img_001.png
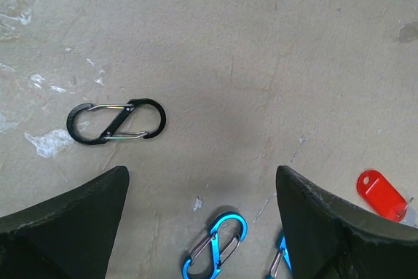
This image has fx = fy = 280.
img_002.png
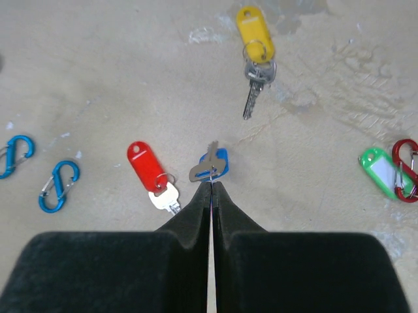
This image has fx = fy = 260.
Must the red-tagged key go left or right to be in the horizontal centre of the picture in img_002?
right
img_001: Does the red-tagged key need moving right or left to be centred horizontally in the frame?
left
